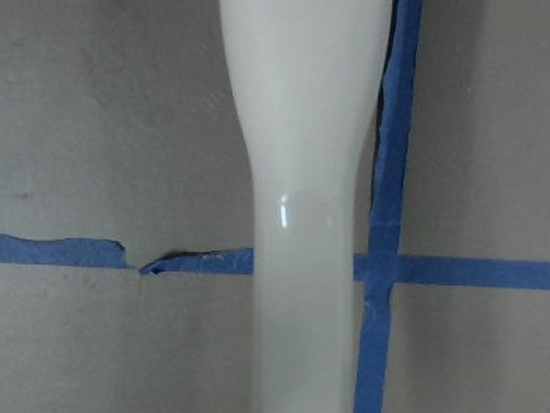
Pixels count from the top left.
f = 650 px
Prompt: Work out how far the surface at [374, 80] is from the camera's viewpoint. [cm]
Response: 15 centimetres

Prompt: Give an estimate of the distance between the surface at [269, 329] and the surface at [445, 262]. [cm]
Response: 9 centimetres

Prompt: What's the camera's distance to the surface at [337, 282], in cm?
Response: 15 centimetres

